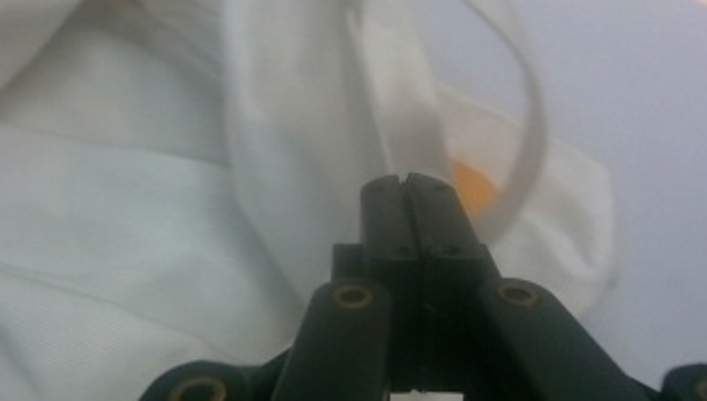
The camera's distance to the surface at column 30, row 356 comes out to 18 centimeters.
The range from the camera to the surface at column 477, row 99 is 28 centimeters.
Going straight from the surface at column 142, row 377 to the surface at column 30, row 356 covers 4 centimeters.
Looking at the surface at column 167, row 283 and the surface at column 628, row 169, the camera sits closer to the surface at column 167, row 283.
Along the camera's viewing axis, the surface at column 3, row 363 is 18 centimeters out.
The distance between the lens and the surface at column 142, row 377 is 18 centimeters.
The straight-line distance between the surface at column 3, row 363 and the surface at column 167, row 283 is 6 centimeters.
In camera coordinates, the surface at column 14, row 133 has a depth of 22 centimeters.
